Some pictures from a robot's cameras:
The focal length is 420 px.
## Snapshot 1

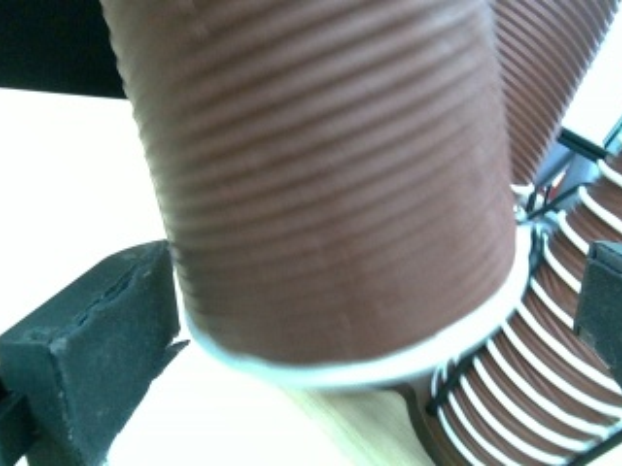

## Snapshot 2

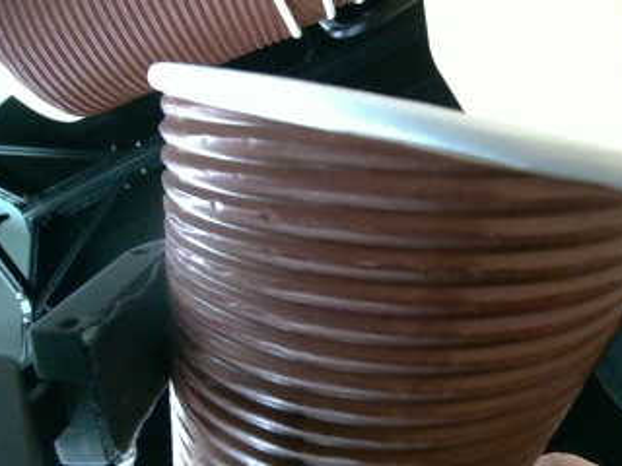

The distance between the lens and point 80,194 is 150.3 cm.
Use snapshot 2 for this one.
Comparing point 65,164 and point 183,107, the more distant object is point 65,164.
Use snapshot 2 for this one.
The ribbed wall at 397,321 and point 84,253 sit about 162.0 cm from each other.
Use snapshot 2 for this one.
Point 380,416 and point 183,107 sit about 5.1 cm from each other.
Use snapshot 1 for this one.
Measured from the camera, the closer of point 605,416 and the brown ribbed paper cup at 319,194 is the brown ribbed paper cup at 319,194.
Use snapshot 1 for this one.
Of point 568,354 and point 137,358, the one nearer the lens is point 137,358.
